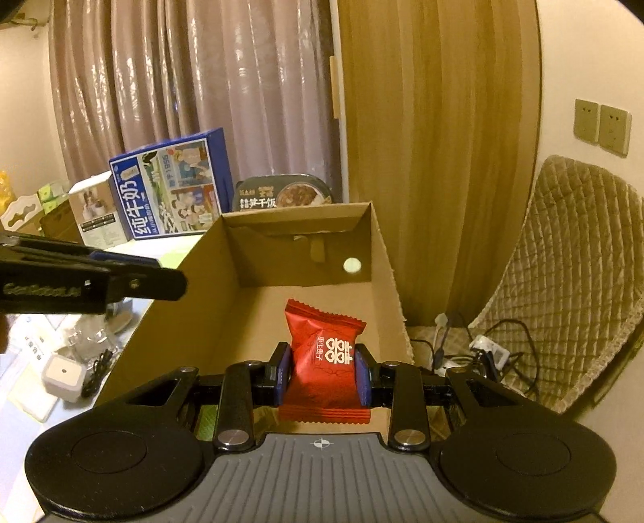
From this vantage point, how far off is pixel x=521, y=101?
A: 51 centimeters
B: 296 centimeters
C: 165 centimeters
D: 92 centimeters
A

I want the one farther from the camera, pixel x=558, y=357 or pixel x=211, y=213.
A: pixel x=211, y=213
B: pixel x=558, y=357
A

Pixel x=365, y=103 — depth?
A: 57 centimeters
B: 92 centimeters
A

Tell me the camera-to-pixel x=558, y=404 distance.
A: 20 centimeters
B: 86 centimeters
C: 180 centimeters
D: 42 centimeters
D

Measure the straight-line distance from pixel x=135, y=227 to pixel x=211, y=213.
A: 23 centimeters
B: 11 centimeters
A

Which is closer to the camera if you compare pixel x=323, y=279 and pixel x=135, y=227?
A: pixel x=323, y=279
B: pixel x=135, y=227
A

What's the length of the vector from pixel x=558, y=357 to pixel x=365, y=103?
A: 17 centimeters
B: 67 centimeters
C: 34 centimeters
B

